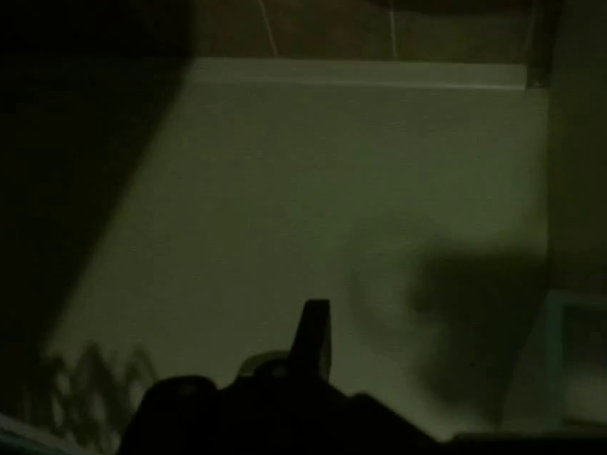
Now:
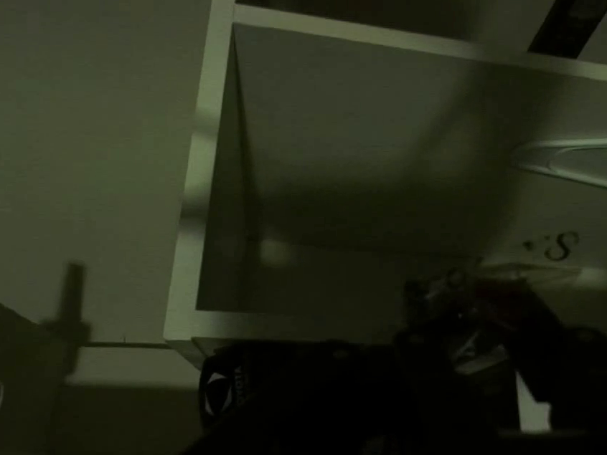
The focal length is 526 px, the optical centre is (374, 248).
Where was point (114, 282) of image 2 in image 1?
out of view
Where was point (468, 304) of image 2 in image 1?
moved
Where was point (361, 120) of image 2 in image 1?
out of view
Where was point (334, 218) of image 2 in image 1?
out of view
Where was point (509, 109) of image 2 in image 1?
out of view
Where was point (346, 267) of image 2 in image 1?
out of view
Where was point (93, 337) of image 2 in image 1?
out of view
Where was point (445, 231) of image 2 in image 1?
out of view
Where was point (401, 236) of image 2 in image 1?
out of view
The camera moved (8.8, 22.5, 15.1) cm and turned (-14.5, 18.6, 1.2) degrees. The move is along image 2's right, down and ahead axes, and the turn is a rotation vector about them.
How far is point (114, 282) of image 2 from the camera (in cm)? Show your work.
Same point in image 1: out of view, so can't triangulate
Depth by eye ≈ 62.1 cm
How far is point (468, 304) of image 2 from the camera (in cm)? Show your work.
Same point in image 1: it moved, so can't triangulate
Depth by eye ≈ 15.3 cm
